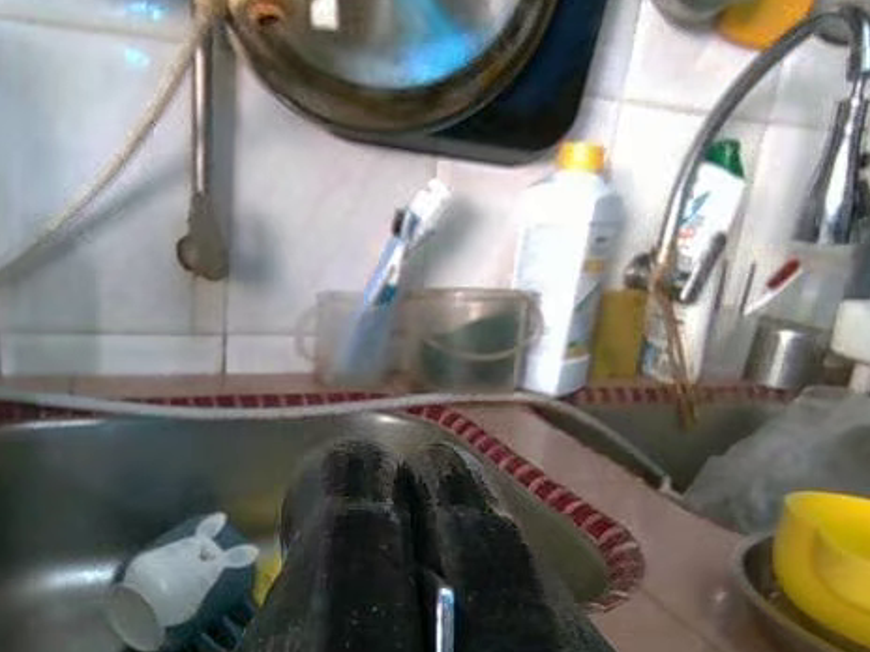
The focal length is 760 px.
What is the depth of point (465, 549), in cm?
7.1
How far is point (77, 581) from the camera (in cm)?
59.2
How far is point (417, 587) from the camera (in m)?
0.069
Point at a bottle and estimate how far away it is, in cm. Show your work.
Position in the image: (572, 216)
Endpoints: (552, 395), (579, 143)
Size in pixels = √((579 − 552)² + (395 − 143)²) = 253 px
Actual size ≈ 22.1 cm
Distance from the camera = focal length × actual size ÷ size in pixels = 760 × 22.1 ÷ 253 = 66.4 cm
